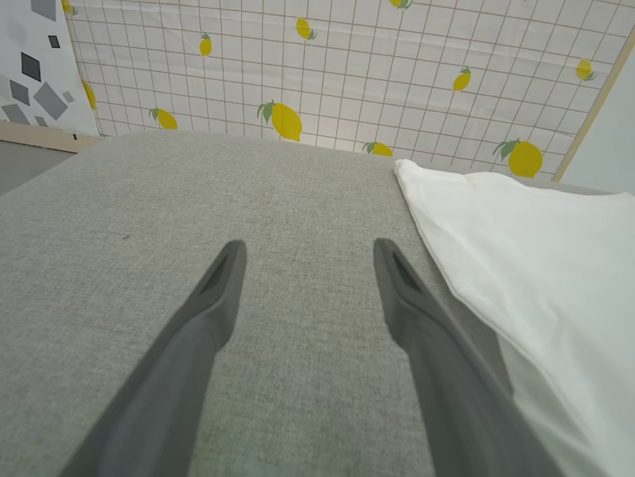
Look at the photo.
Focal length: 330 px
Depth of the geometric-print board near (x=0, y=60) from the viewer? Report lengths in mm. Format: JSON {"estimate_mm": 813}
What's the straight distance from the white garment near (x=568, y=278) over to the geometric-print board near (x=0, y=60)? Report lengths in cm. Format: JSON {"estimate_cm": 133.7}
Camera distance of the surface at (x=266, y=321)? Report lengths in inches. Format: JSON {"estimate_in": 6.1}
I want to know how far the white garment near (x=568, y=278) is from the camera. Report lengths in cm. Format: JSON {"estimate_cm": 19.4}
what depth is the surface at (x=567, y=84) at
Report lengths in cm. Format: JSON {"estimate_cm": 68.6}
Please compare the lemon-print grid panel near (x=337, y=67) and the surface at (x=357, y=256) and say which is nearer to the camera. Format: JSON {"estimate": "surface at (x=357, y=256)"}
